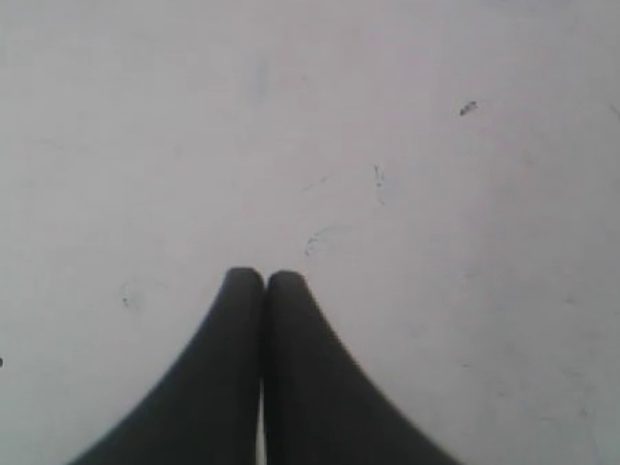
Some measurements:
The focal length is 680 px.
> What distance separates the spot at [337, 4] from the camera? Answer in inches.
Approximately 10.2 in
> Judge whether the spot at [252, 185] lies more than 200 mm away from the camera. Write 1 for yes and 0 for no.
1
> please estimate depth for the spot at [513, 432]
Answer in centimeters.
Approximately 27.2 cm
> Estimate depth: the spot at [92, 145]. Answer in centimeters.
Approximately 25.6 cm
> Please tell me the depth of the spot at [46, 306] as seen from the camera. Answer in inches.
Approximately 10.2 in
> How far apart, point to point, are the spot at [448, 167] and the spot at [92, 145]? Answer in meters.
Approximately 0.138 m
